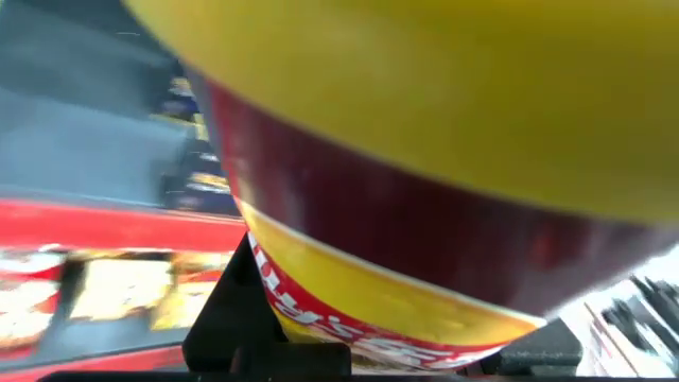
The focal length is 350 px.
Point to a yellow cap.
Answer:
[435,101]

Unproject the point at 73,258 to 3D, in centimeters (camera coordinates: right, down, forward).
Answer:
(-39.6, 10.7, 53.2)

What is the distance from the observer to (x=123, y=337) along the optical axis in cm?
59.8

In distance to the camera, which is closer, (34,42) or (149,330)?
(34,42)

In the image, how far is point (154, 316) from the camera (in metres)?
0.626

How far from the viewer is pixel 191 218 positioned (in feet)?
1.139

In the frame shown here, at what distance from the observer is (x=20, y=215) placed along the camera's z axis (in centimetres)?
25.6

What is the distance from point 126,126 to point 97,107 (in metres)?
0.033

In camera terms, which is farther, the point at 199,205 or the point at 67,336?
the point at 67,336

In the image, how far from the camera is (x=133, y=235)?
0.318 m

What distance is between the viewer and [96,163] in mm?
310

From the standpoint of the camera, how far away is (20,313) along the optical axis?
0.445 meters

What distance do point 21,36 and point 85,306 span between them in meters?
0.392

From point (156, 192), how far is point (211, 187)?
5.5 cm

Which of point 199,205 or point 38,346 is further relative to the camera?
point 38,346

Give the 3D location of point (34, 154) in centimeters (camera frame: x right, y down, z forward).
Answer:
(-24.1, -2.9, 28.1)

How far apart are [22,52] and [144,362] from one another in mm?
528

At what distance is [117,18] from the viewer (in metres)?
0.428
